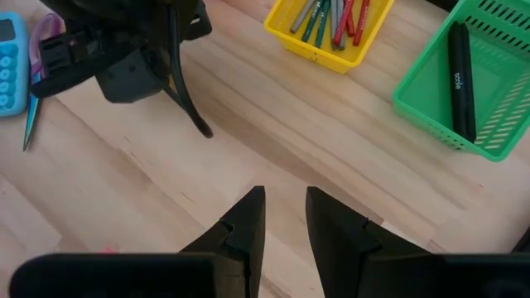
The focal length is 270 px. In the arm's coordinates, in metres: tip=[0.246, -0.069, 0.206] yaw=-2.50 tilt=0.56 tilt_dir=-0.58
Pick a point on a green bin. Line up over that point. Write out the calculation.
Green bin: at (489, 91)
Going straight down, the gripper lands at: (308, 195)
Offset right in the picture ≈ 0.203 m
Offset up in the picture ≈ 0.116 m
Picture right, in the arm's axes = (cos(yaw), sin(yaw)) = (cos(-2.50), sin(-2.50)) = (-0.801, -0.598)
Picture up, in the arm's axes = (-sin(yaw), cos(yaw)) = (0.598, -0.801)
Move = offset right · picture right + offset up · picture up = 0.203 · (-0.801, -0.598) + 0.116 · (0.598, -0.801) = (-0.093, -0.214) m
Target = tip + move = (0.246, -0.069) + (-0.093, -0.214) = (0.153, -0.283) m
Distance to move = √((-0.093)² + (-0.214)²) = 0.233 m
Lined up already (within 0.02 m)? 0.233 ≥ 0.02, so no
